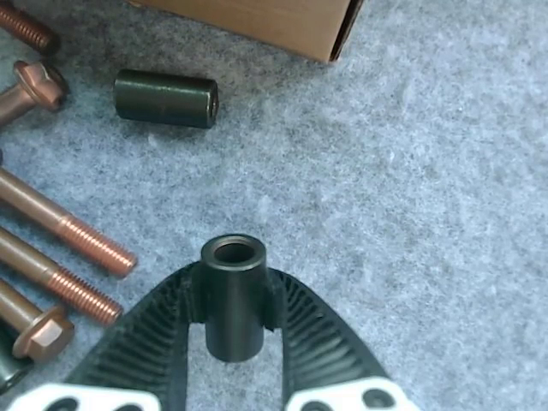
(1) How long is the black sleeve? No need to be exact. Don't use digits.
Solution: Four centimetres.
(2) Am I right that the black sleeve is wider than 5 centimetres?
Solution: No.
(3) From the camera's point of view, which is nearer: the black sleeve or the grey bench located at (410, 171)?
Solution: The black sleeve.
